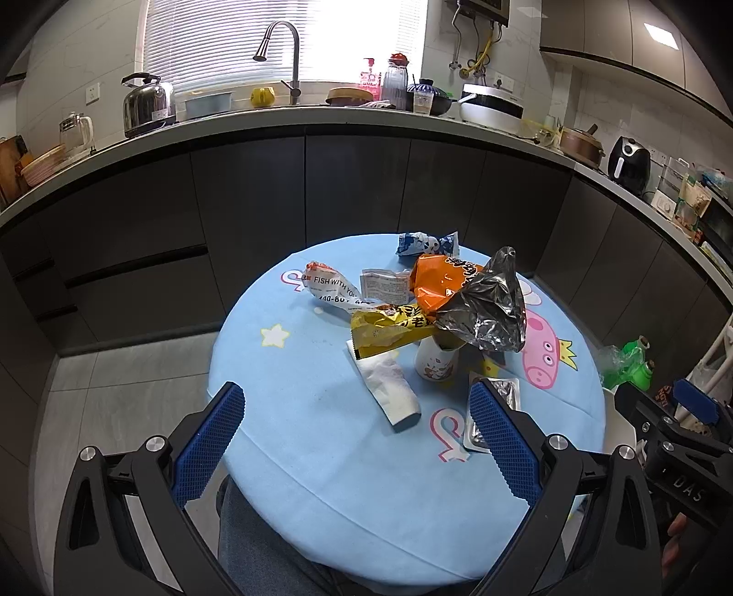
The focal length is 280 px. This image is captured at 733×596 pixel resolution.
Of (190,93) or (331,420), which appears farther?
(190,93)

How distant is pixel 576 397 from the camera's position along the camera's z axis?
284 mm

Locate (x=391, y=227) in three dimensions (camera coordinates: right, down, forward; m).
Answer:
(0.113, -0.294, 0.987)

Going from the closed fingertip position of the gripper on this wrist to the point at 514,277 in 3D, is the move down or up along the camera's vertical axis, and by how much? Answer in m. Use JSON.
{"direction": "up", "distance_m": 0.064}

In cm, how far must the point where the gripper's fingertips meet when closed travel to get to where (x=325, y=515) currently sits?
15.4

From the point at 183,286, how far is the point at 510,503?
105.4 centimetres

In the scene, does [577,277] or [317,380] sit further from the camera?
[577,277]

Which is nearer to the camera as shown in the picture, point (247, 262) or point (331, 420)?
point (331, 420)

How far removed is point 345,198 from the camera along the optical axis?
85.7 centimetres

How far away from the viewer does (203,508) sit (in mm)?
579

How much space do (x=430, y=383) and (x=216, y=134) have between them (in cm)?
78.1

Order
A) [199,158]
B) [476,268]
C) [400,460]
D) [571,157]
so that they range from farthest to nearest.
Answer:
1. [571,157]
2. [199,158]
3. [476,268]
4. [400,460]

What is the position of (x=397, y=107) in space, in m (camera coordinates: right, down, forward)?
(0.156, -0.819, 0.926)

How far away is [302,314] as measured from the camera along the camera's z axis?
0.370 m

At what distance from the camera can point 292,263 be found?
45.4 cm

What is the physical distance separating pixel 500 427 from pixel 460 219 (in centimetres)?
111.6

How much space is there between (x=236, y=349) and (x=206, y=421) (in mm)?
256

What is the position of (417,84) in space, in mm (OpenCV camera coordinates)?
(260, -1014, 959)

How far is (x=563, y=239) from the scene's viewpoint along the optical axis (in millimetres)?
1235

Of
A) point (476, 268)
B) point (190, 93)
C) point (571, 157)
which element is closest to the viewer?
point (476, 268)

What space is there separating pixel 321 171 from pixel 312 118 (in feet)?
0.558

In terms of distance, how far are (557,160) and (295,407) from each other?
1482 millimetres

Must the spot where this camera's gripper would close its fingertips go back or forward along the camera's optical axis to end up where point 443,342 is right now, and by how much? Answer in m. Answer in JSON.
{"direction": "forward", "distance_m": 0.110}

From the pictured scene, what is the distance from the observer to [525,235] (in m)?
1.252

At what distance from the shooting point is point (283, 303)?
1.257ft

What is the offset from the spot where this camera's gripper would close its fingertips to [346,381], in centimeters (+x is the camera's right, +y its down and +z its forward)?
(-1.4, 4.4, 17.0)

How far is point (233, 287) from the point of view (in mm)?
940
